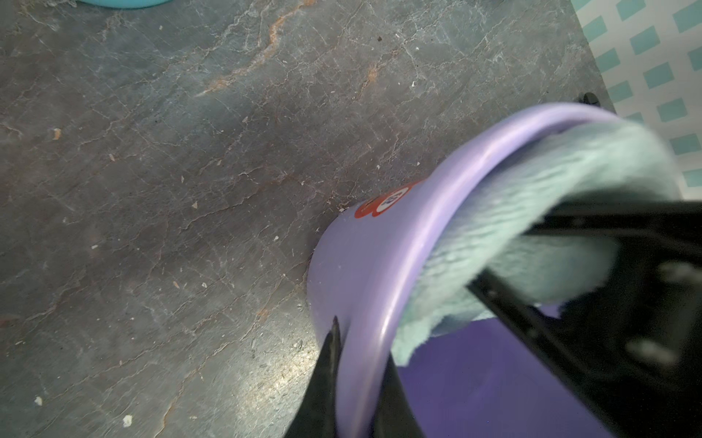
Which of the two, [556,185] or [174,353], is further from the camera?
[174,353]

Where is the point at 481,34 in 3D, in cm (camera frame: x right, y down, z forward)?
(18.6, -24.3, 35.4)

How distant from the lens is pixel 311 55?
27.0 centimetres

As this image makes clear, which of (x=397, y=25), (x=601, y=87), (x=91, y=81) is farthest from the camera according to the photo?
(x=601, y=87)

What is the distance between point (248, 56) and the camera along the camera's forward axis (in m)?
0.249

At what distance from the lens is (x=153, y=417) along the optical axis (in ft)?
0.659

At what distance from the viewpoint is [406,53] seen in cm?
30.9

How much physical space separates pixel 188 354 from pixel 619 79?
77.1 cm

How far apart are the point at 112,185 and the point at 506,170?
0.282 m

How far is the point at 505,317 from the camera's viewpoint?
91mm

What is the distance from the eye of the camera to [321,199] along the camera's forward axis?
259 millimetres

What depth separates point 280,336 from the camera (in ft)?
0.774

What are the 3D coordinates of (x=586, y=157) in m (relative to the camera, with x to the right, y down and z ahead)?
(0.066, -0.015, 0.069)

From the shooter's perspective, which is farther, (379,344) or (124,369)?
(124,369)

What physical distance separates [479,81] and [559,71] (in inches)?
7.23

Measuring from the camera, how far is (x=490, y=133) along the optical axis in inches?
2.79

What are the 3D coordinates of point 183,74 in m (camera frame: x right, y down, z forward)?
(-0.159, -0.122, 0.230)

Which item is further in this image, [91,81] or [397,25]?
[397,25]

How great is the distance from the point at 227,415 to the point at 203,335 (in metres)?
0.070

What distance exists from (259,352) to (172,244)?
12.1 centimetres

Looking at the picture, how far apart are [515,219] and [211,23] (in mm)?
309

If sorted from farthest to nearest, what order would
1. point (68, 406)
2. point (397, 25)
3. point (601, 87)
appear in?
point (601, 87) > point (397, 25) > point (68, 406)

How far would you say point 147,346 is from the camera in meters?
0.204
